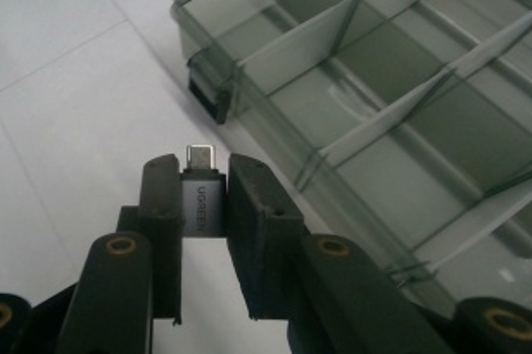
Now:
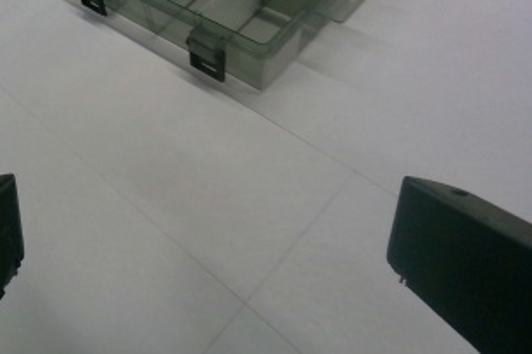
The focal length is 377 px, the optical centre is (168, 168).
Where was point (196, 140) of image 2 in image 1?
out of view
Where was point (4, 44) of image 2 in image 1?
[55, 113]
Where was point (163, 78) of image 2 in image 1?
hidden
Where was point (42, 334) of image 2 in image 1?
out of view
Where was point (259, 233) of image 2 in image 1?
out of view
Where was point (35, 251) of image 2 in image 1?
out of view
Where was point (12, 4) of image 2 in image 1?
[80, 42]
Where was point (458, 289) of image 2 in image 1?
on the gripper
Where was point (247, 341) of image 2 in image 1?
out of view
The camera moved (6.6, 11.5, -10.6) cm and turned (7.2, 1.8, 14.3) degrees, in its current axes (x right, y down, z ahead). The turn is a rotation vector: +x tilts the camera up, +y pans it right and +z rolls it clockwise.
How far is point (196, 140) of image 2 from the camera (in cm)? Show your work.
In image 1: out of view, so can't triangulate
Depth ~ 23.0 cm
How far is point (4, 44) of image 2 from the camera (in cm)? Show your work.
In image 1: (55, 113)
Lens distortion: small
Corrected for the turn = (55, 113) rotated by (-7.2, -1.8, -14.3) degrees = (38, 191)
Shift in y = 191 - 44 = 147 px
Pixels from centre = 191 - 168 = 23 px
Depth = (focal length * move down - pixels from centre * move ahead) / shift = (377 * 11.5 - 23 * (-10.6)) / 147 = (4335.5 - (-243.8)) / 147 = 4579.3 / 147 = 31.2 cm
